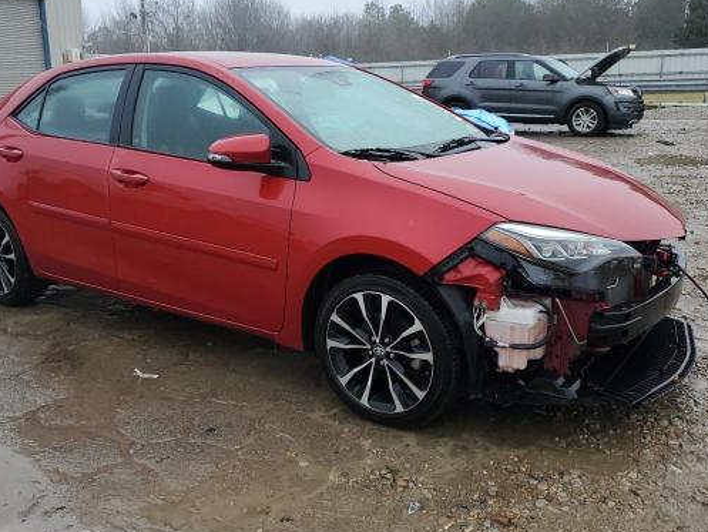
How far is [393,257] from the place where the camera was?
3090 millimetres

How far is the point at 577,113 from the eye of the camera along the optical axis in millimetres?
15216

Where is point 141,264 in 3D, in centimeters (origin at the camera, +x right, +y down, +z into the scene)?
(-111, -1, 395)

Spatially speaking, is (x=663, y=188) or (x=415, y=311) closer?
(x=415, y=311)

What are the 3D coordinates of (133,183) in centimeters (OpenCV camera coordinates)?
(-114, -43, 387)

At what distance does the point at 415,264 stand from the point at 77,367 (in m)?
2.06

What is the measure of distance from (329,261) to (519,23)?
182 ft

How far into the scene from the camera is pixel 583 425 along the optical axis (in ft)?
10.9

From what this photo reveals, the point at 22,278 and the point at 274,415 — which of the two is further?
the point at 22,278

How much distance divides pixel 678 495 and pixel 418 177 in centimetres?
157

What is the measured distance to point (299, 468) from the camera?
9.97 feet

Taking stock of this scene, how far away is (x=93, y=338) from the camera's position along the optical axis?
4.42m

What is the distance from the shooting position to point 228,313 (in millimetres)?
3690

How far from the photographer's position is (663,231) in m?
3.24

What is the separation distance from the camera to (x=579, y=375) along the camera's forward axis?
10.2ft

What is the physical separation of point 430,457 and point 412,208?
1.01 m

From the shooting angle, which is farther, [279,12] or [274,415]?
[279,12]

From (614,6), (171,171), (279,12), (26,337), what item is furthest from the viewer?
(279,12)

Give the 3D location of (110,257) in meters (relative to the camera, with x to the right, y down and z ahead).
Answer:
(-1.32, -0.05, 4.09)

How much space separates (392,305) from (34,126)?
2704mm

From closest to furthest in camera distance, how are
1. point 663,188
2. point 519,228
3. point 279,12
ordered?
point 519,228 → point 663,188 → point 279,12

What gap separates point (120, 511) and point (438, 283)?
1.47 metres

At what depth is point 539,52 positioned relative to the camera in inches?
2073
